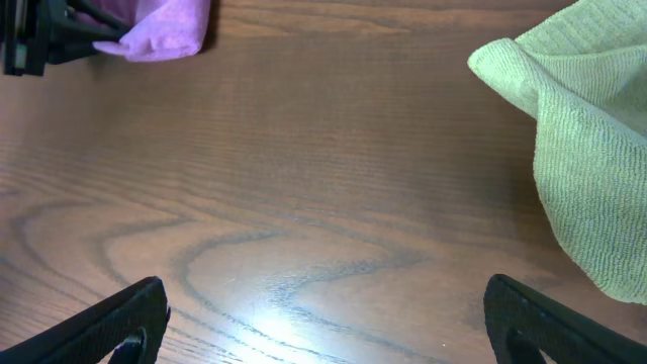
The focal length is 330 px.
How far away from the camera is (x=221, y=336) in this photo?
9.99 inches

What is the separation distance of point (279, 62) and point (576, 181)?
0.24 m

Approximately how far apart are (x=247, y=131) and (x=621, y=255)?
26.2cm

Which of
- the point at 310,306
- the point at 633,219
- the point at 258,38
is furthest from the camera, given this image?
the point at 258,38

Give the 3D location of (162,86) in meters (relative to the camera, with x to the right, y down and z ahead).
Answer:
(-0.159, -0.095, 0.327)

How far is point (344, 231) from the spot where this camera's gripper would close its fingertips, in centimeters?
15.3

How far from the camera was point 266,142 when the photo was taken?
28.3cm

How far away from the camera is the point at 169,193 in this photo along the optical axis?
297 mm

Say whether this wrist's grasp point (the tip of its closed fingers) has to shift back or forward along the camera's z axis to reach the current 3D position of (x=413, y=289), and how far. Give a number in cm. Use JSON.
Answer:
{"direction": "forward", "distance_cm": 13.0}

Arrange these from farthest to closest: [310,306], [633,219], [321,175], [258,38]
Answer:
1. [258,38]
2. [321,175]
3. [310,306]
4. [633,219]

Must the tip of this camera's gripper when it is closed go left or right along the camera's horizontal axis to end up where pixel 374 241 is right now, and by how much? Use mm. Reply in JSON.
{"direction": "right", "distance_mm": 40}

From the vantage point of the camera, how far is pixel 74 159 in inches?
13.25

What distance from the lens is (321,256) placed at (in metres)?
0.25

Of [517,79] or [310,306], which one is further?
[310,306]

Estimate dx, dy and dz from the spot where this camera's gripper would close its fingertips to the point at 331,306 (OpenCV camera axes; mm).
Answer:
(8, 56, 142)

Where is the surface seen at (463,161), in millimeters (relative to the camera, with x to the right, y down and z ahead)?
(103, -14, 236)

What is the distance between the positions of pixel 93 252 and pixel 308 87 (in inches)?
9.90

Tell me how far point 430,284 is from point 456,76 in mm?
157

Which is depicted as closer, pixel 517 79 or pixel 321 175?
pixel 517 79

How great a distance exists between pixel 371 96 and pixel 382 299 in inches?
6.14

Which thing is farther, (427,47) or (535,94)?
(427,47)

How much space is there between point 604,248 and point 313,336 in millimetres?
182

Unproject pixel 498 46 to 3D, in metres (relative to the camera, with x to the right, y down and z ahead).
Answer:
(0.121, -0.092, 0.221)

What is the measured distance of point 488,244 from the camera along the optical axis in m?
0.22

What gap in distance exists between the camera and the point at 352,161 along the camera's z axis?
258mm

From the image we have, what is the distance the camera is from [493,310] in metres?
0.09

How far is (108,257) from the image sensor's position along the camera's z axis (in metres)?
0.30
